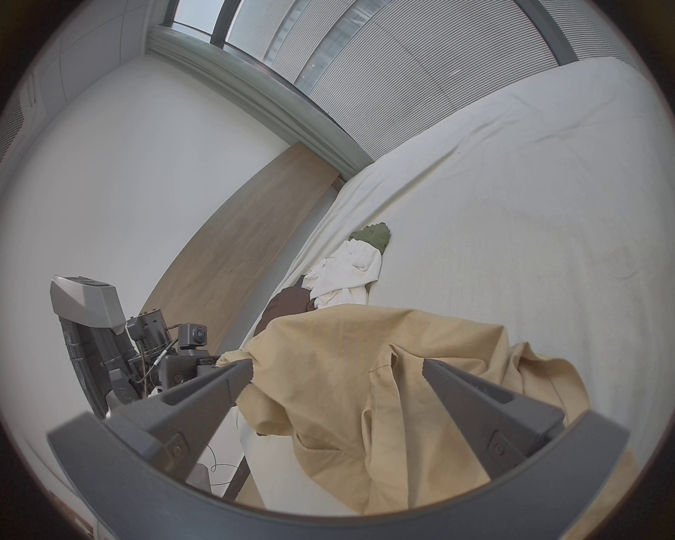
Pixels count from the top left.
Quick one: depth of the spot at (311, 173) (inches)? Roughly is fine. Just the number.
44
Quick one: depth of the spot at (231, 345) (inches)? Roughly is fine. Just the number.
29
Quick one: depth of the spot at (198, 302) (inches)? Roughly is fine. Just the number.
27
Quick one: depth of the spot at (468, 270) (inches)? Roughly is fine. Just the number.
8
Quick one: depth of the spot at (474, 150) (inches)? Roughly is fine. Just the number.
13
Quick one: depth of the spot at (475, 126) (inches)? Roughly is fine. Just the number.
15
